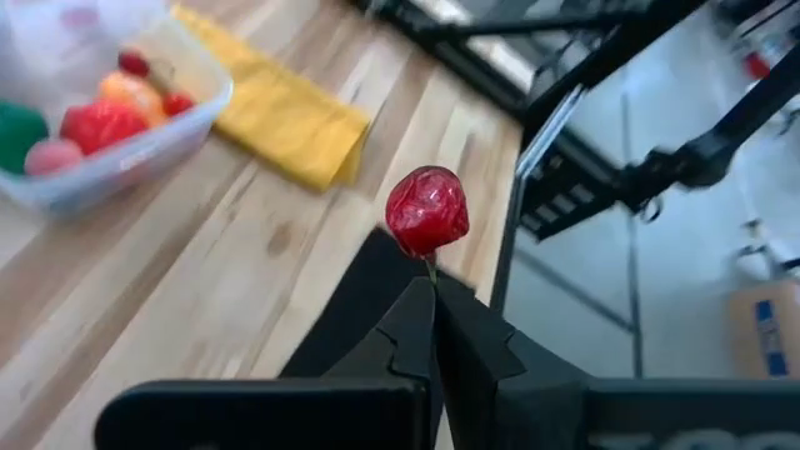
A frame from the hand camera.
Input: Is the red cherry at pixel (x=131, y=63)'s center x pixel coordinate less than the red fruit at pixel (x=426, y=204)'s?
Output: yes
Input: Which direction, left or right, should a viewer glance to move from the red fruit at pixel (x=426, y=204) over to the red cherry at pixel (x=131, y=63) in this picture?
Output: left
